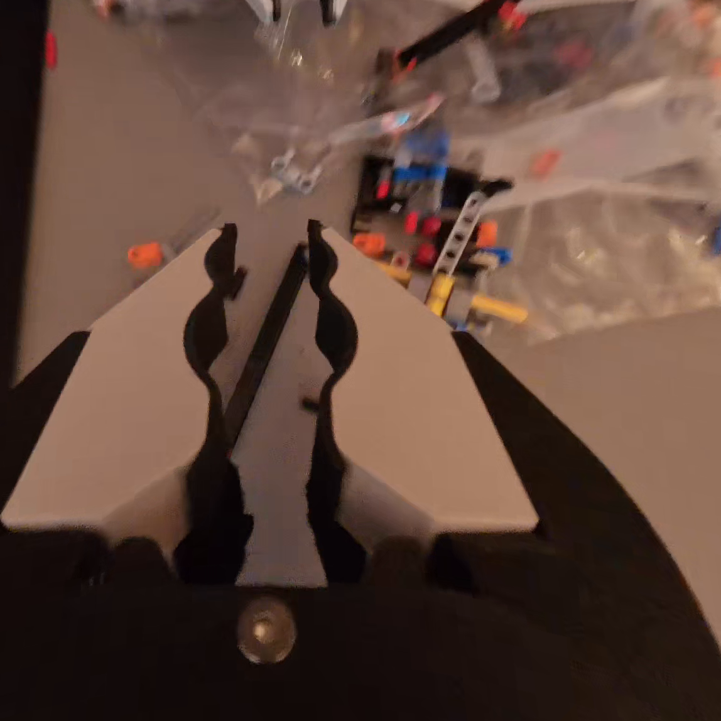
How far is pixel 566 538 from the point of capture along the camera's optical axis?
0.071 m

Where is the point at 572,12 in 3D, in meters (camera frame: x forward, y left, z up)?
(0.239, -0.100, 0.168)

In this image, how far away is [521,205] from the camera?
0.247 m

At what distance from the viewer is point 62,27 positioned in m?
0.254

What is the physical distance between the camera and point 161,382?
0.080m

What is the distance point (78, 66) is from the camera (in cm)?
24.9

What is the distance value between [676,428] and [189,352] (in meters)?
0.208

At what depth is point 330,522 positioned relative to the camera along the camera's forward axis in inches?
8.19

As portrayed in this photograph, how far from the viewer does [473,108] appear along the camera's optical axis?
10.01 inches

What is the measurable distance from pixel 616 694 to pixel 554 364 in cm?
18.6

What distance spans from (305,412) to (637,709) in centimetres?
16.9

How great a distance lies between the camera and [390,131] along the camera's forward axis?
20.0cm

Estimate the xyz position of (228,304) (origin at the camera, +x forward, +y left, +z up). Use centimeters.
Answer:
(22.5, 6.1, 2.7)

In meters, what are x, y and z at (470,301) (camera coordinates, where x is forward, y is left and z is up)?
(0.201, -0.040, 0.025)

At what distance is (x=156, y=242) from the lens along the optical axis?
0.748 feet

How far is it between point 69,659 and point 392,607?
3.1 centimetres
